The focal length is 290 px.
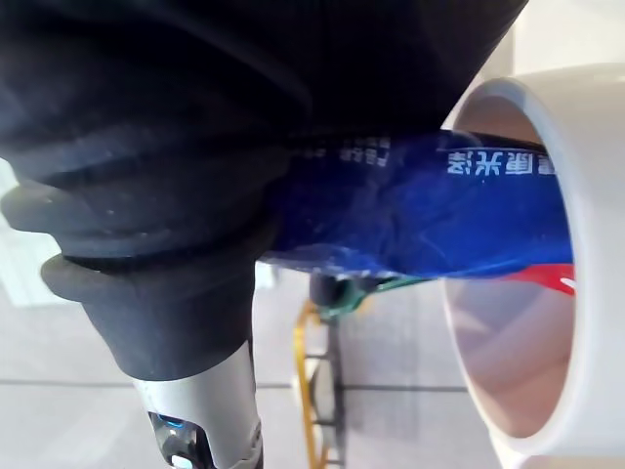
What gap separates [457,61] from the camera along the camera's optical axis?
0.068m

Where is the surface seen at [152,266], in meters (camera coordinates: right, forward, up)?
(-0.030, 0.057, -0.004)

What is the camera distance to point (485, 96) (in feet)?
0.315

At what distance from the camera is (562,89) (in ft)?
0.240

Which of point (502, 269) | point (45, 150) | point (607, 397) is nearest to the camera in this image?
point (45, 150)

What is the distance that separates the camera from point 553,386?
112mm

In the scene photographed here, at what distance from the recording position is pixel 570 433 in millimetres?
72

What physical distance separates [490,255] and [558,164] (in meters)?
0.030

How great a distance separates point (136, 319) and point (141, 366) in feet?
0.068

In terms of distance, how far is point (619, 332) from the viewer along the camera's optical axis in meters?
0.061

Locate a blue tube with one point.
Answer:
(420,214)

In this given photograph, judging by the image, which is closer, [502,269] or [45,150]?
[45,150]

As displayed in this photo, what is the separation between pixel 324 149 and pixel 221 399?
83 millimetres

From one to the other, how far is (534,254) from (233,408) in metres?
0.107

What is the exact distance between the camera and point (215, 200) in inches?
2.15

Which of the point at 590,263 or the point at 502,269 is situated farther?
the point at 502,269

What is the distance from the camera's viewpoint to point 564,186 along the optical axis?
2.50 inches

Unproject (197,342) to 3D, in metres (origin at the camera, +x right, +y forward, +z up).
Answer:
(-0.027, 0.074, -0.024)
